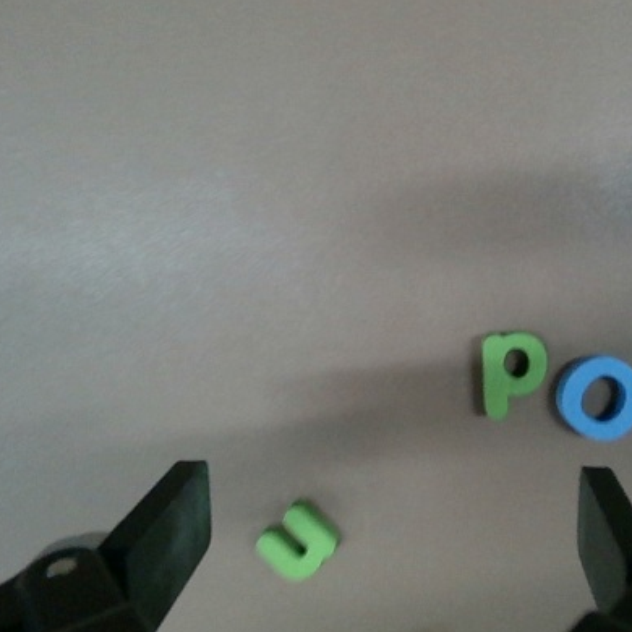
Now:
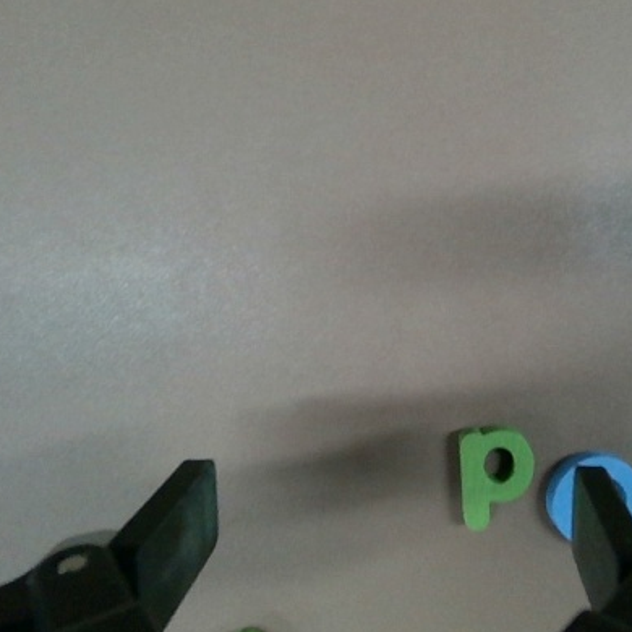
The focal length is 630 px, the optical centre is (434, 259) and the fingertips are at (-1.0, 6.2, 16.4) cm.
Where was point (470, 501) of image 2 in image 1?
[491, 395]
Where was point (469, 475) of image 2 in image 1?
[490, 372]
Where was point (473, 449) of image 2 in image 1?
[494, 350]
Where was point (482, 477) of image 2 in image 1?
[501, 374]
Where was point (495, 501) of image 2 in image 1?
[512, 394]
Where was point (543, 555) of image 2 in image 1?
[555, 444]
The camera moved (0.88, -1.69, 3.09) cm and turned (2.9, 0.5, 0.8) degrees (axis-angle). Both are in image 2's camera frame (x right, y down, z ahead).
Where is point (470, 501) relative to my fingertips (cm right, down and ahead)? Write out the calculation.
Match in image 1: (491, 395)
Lens distortion: small
Without the rotation = (491, 395) rotated by (-2.9, -0.5, -0.8) degrees = (488, 428)
Shift in y = 428 - 501 = -73 px
Pixels from centre = 428 - 259 = 169 px
Depth = (focal length * move down - pixels from centre * move ahead) / shift = (630 * (-1.69) - 169 * 3.09) / (-73) = (-1064.7 - 522.21) / (-73) = -1586.91 / (-73) = 21.7 cm
Right of the camera = (x - centre x) * depth / focal length = (470 - 434) * 21.7 / 630 = 1.2 cm
Down from the camera = (y - centre y) * depth / focal length = (501 - 259) * 21.7 / 630 = 8.3 cm
From the fingertips = (right, down, depth) - fingertips = (1.2, 8.3, 21.7) - (-1.0, 6.2, 16.4) = (2.2, 2.1, 5.3) cm
If I closed now, would that point be between the fingertips? no
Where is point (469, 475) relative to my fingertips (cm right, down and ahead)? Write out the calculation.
Match in image 1: (490, 372)
Lens distortion: small
Without the rotation = (490, 372) rotated by (-2.9, -0.5, -0.8) degrees = (487, 404)
Shift in y = 404 - 475 = -71 px
Pixels from centre = 404 - 259 = 145 px
Depth = (focal length * move down - pixels from centre * move ahead) / shift = (630 * (-1.69) - 145 * 3.09) / (-71) = (-1064.7 - 448.05) / (-71) = -1512.75 / (-71) = 21.3 cm
Right of the camera = (x - centre x) * depth / focal length = (469 - 434) * 21.3 / 630 = 1.2 cm
Down from the camera = (y - centre y) * depth / focal length = (475 - 259) * 21.3 / 630 = 7.3 cm
From the fingertips = (right, down, depth) - fingertips = (1.2, 7.3, 21.3) - (-1.0, 6.2, 16.4) = (2.2, 1.1, 4.9) cm
If I closed now, would that point be between the fingertips? no
